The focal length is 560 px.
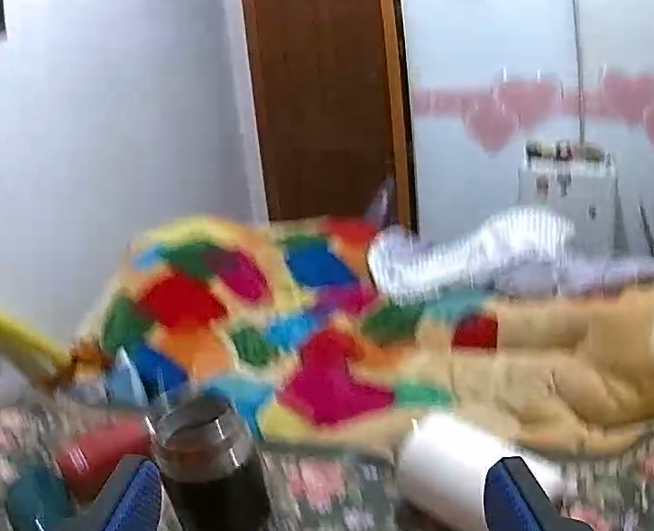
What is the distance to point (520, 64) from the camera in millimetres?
2038

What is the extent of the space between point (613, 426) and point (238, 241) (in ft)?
2.830

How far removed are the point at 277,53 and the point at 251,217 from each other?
97.0 cm

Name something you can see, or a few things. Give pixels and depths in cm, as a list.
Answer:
- white cylinder (455, 474): 41.6 cm
- red bottle (94, 452): 52.8 cm
- cup (234, 525): 30.8 cm

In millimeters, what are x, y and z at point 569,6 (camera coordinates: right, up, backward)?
(948, 1044, -1888)

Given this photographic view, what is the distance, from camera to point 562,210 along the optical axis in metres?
1.836

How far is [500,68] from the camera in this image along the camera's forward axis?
6.791ft

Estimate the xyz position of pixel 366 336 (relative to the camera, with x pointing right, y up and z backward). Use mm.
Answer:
(70, -126, -982)

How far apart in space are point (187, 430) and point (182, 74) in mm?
2545

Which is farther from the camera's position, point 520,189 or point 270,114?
point 270,114

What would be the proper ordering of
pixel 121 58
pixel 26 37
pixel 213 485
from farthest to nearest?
pixel 121 58 → pixel 26 37 → pixel 213 485

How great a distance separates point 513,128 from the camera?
213.3 cm

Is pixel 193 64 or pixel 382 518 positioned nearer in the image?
pixel 382 518

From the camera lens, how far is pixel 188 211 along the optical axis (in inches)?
103.37

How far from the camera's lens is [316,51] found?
2854mm

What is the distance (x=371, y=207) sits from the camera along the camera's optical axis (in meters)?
2.916

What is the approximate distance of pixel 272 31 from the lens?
2.887 meters

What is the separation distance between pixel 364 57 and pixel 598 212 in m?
1.524
